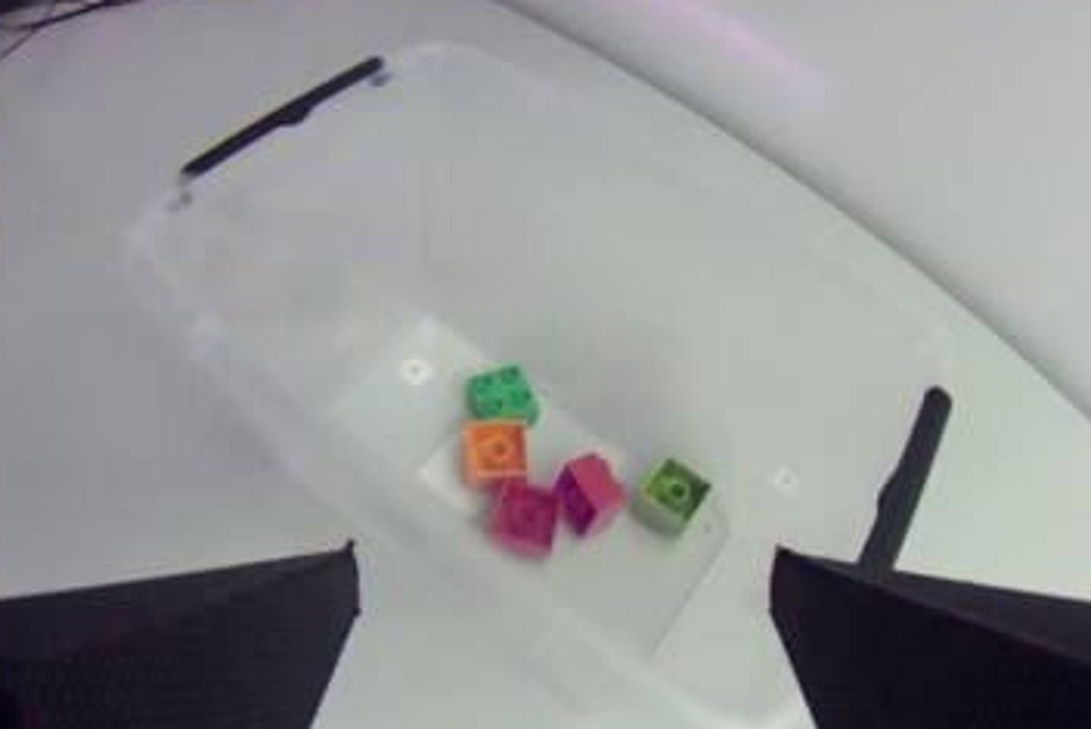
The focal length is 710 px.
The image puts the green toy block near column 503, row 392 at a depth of 38.8 cm.
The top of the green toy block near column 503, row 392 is 2.3 cm above the table.
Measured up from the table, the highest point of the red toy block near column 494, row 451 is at 2.6 cm.
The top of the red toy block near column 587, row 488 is 3.5 cm above the table.
